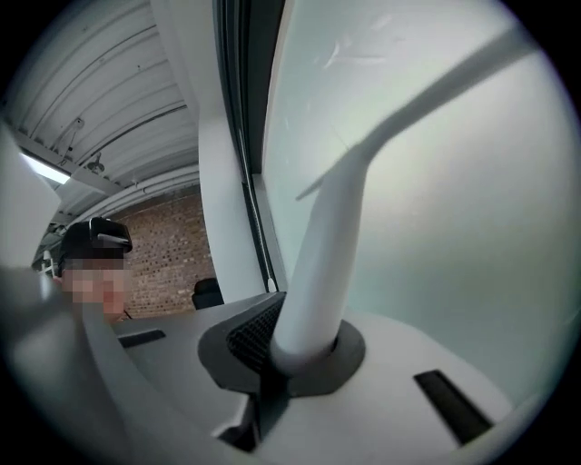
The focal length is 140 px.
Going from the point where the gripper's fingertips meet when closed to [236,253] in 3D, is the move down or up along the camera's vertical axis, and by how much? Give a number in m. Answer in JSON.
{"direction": "down", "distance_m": 0.076}

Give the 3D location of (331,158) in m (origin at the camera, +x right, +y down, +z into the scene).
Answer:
(0.047, -0.078, 0.137)

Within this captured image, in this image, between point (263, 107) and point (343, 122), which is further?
point (263, 107)

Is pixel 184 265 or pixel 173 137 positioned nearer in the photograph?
pixel 173 137

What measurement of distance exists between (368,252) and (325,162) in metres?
0.110

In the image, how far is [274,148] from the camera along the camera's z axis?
340mm

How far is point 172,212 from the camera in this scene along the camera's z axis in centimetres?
160.3

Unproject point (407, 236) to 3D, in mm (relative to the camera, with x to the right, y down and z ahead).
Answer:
(81, 5, 77)

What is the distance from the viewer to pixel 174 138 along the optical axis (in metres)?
1.129

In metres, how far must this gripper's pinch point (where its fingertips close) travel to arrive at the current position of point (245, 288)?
0.684

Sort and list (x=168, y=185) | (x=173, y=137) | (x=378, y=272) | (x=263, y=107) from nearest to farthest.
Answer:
(x=378, y=272), (x=263, y=107), (x=173, y=137), (x=168, y=185)

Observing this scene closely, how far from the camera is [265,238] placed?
65.6 cm

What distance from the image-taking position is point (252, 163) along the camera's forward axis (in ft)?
1.887

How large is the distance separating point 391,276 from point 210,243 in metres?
0.771

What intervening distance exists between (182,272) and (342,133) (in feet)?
7.308

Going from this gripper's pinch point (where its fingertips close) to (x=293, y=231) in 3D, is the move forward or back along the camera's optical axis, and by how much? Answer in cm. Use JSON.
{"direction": "forward", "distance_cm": 25.5}

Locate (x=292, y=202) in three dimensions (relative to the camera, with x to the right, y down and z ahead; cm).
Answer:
(0.9, -6.1, 30.8)

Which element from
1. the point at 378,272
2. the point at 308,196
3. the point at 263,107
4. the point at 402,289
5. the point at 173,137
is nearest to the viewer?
the point at 402,289

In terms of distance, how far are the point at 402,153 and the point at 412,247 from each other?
0.201 feet

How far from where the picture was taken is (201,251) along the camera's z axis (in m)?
1.666

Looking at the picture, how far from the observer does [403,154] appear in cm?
6.4

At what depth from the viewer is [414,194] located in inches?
2.60

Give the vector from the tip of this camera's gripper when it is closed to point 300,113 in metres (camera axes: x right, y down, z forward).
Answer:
(0.025, -0.221, 0.056)

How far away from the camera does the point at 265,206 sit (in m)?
0.667

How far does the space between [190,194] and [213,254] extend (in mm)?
1538

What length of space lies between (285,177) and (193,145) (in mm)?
1833

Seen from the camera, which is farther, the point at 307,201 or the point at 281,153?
the point at 281,153
